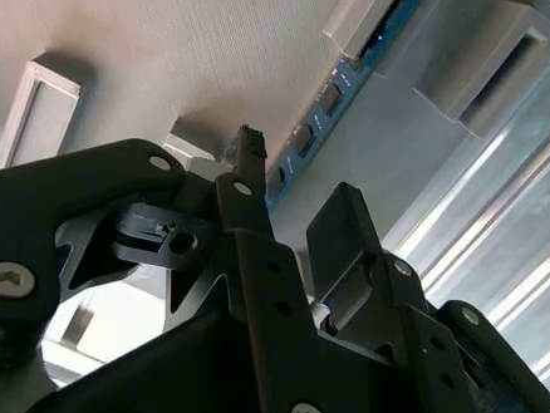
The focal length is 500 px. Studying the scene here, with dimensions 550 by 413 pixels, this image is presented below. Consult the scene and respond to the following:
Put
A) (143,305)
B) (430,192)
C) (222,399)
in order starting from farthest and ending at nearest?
1. (143,305)
2. (430,192)
3. (222,399)

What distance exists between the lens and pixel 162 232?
0.109 m

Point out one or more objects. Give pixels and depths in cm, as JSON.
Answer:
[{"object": "ram", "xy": [364, 50], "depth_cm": 14.0}]

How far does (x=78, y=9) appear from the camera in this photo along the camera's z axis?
0.498ft

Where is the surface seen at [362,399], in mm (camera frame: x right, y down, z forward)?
(14, 31, 80)

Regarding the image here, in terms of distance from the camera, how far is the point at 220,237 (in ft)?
0.338

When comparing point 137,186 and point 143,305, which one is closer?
point 137,186

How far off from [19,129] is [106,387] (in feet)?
0.402

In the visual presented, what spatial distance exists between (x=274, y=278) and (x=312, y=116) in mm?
85

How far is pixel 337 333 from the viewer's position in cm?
12.5

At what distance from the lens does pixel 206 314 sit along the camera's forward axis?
85 mm

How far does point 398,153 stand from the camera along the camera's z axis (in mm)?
178

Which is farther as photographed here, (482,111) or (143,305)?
(143,305)

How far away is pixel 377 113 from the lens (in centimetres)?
17.0

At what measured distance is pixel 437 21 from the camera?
0.512ft

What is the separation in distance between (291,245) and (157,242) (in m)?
0.091

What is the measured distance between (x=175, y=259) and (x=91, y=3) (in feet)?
0.296

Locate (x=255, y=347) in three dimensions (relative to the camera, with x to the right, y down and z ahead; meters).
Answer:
(-0.003, 0.021, 0.073)
